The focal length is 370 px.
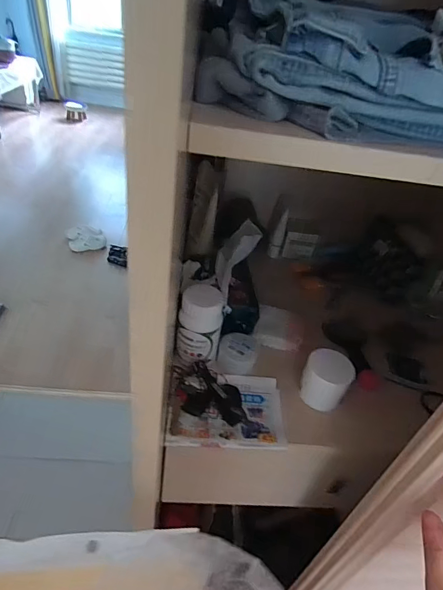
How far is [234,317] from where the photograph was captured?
0.547 metres

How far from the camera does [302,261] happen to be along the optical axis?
2.481 feet

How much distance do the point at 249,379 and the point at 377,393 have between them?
18.6 cm

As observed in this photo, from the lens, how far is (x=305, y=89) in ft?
0.803

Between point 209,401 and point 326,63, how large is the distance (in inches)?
14.89

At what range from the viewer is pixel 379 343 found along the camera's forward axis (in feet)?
1.957

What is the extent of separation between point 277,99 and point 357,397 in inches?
16.94

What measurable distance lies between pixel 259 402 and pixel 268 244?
0.375 metres

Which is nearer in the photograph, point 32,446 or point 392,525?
point 392,525

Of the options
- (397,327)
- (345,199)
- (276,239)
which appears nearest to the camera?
(397,327)

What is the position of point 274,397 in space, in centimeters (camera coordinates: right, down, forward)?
(7.1, 13.7, 50.3)

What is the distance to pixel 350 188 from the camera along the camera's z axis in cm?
90.2

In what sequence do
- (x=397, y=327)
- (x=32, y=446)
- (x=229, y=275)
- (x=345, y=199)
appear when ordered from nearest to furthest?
(x=229, y=275) → (x=397, y=327) → (x=345, y=199) → (x=32, y=446)

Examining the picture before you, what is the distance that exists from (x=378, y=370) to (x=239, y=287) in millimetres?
237

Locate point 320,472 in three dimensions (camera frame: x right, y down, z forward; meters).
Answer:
(0.140, 0.250, 0.527)

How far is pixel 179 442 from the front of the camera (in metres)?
0.428

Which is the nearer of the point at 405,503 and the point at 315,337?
the point at 405,503

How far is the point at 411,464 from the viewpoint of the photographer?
0.317m

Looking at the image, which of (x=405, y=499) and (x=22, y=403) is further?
(x=22, y=403)

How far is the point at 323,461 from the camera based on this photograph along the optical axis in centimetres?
52.6

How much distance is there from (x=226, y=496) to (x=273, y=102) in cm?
52.5

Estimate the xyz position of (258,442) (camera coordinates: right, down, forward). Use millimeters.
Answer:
(44, 174, 443)

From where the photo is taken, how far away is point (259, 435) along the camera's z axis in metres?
0.450
